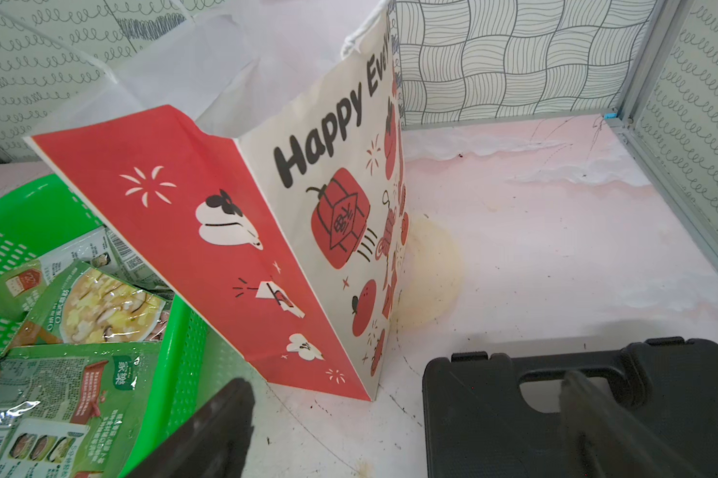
### In the camera view, which horizontal direction from the gripper is the bag located at (230, 150) in?
left

### Tell me whether the black case located at (498, 453) needs to go down or up in the image to reach the bag located at (230, 150).
up

### Is the gripper's fingertip position short of the bag located at (230, 150) after moving 10cm forward?
No

### Keeping the bag located at (230, 150) where it is, which way must the black case located at (498, 453) be moved to reach it, right or left?
left

### Would getting the bag located at (230, 150) to the black case located at (498, 453) involve moving it closer to the camera or farther from the camera?
farther

